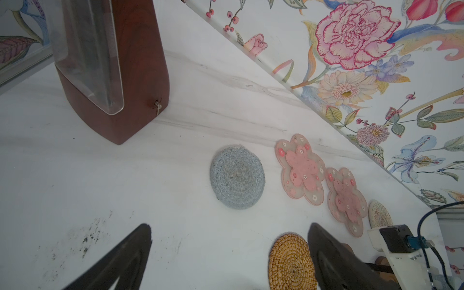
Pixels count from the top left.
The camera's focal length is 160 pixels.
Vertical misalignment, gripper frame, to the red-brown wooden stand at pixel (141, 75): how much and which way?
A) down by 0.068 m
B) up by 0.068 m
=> B
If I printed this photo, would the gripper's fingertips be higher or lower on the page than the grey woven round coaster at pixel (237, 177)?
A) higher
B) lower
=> B
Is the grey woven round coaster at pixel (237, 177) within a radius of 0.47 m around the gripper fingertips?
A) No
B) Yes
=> B
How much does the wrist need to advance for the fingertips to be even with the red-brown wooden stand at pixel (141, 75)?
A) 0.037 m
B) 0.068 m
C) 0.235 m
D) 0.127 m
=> D
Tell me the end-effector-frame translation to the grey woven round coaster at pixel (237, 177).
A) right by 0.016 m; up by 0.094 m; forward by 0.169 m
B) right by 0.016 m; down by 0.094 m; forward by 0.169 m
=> B
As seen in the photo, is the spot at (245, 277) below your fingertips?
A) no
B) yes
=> B
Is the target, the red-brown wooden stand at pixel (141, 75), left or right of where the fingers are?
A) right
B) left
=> B
